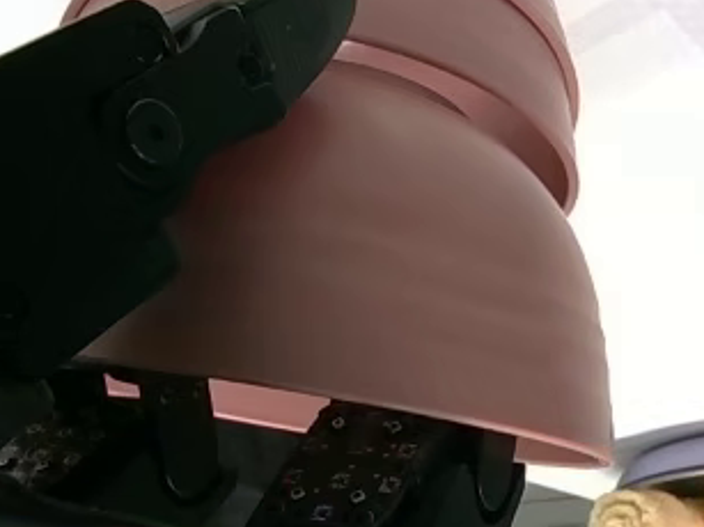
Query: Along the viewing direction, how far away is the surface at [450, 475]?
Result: 12.6 centimeters
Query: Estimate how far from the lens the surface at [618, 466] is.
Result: 65.2 centimeters
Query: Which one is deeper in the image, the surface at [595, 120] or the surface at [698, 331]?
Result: the surface at [698, 331]
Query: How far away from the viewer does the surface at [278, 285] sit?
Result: 12.5 centimeters
